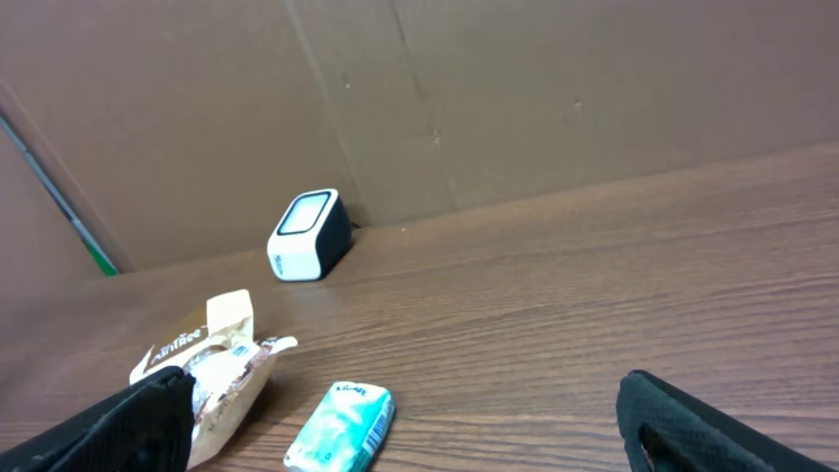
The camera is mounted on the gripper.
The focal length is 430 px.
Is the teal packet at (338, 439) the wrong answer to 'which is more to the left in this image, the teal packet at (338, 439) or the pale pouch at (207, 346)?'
Yes
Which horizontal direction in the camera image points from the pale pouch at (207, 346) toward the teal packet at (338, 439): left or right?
Right
